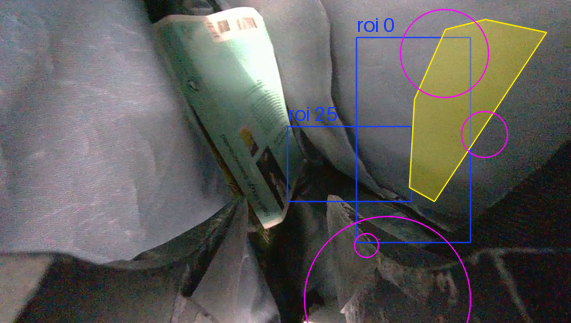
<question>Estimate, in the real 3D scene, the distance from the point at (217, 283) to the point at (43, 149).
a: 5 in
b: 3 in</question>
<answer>b: 3 in</answer>
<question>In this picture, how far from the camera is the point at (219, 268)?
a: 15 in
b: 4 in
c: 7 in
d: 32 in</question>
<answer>b: 4 in</answer>
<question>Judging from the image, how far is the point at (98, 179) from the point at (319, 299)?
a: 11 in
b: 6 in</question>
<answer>b: 6 in</answer>
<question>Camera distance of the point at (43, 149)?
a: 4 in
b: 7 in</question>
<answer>a: 4 in</answer>
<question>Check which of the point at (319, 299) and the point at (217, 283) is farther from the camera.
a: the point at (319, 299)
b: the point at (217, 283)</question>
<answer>a: the point at (319, 299)</answer>
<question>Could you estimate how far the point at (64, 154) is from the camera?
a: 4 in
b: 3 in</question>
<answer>a: 4 in</answer>
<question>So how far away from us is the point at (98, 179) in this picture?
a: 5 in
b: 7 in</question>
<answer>a: 5 in</answer>
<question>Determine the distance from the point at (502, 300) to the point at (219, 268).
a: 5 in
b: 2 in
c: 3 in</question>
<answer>c: 3 in</answer>
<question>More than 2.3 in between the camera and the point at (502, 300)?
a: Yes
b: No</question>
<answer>b: No</answer>
